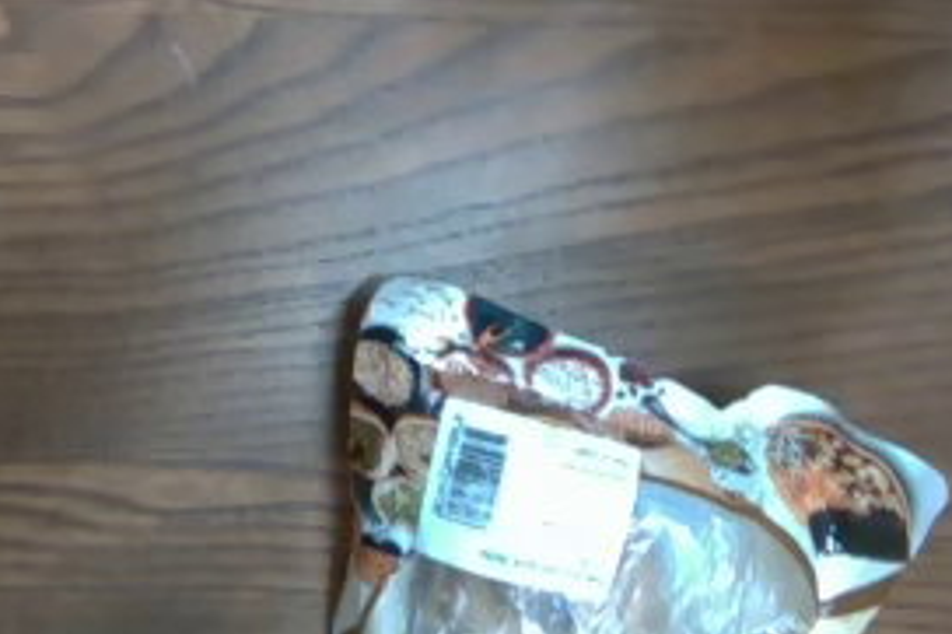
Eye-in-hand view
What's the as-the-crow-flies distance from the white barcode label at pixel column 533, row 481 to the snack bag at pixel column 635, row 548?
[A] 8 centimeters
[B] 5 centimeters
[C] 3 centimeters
C
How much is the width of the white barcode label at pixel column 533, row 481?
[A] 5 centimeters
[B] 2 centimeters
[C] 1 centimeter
A
